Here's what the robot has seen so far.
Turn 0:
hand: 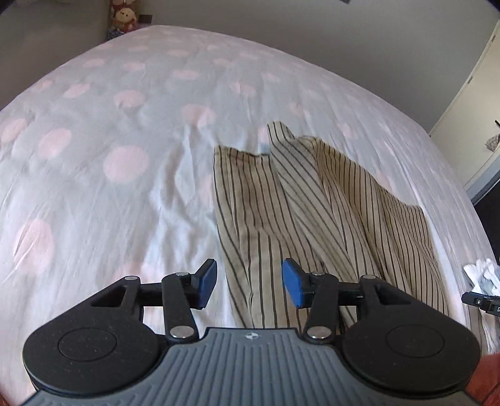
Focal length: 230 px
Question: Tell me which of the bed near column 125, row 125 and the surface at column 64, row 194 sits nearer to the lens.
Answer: the surface at column 64, row 194

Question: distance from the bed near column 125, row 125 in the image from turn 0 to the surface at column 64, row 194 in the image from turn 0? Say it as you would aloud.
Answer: one hundred fifty-five millimetres

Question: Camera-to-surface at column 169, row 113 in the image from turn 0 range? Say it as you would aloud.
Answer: three hundred fifty-eight millimetres

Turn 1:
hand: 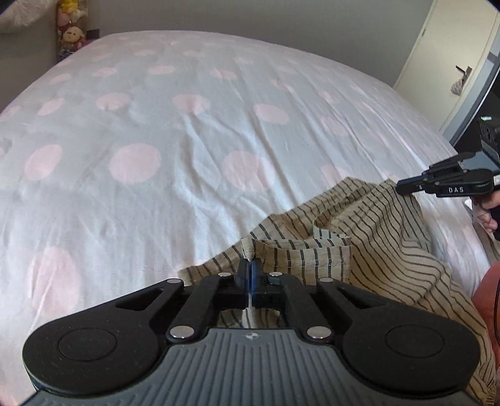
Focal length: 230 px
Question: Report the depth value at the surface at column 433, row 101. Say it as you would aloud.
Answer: one thousand three hundred ninety-nine millimetres

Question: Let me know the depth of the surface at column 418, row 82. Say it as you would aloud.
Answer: one thousand five hundred eight millimetres

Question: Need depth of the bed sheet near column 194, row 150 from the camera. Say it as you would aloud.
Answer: two hundred eighty-two millimetres

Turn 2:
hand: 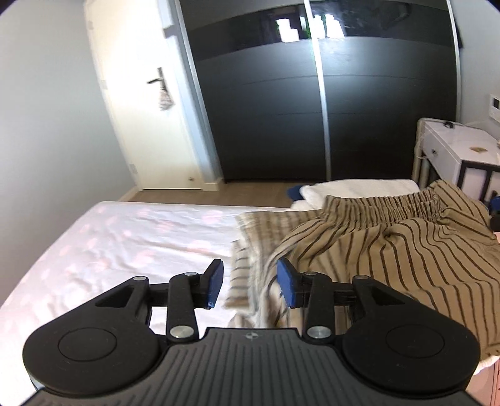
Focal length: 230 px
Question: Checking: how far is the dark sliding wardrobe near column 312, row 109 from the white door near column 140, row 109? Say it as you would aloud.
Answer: one thousand two hundred seventeen millimetres

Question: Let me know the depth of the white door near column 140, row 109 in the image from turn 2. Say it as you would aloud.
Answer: one thousand four hundred sixty-seven millimetres

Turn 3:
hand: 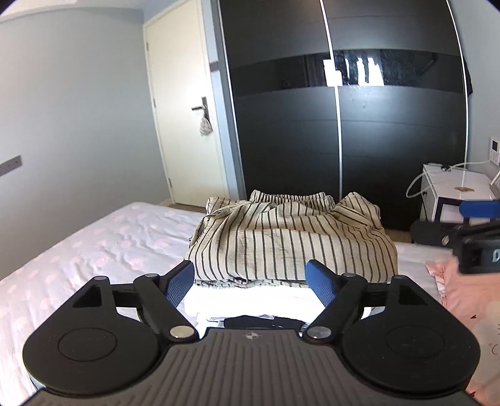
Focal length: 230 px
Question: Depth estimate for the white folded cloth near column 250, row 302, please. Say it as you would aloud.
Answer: two hundred forty-eight millimetres

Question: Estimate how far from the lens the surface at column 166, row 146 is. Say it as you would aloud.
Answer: two thousand forty-one millimetres

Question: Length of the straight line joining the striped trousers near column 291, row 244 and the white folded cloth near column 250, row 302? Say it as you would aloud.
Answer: eighty-two millimetres

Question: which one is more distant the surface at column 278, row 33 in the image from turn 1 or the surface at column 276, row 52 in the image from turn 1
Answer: the surface at column 278, row 33 in the image from turn 1

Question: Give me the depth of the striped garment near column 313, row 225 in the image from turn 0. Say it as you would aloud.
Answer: two hundred ninety-one millimetres

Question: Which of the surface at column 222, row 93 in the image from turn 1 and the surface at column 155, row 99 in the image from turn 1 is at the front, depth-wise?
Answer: the surface at column 155, row 99 in the image from turn 1

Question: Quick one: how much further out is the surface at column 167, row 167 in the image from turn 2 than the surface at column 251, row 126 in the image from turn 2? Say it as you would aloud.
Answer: three hundred fifty-three millimetres

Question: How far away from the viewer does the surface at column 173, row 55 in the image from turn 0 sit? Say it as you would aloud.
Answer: five hundred thirty-one millimetres

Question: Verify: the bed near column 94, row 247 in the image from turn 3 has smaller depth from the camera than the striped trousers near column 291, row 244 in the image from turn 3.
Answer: nope

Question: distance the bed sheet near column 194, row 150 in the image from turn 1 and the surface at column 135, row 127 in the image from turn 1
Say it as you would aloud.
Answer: one hundred three millimetres

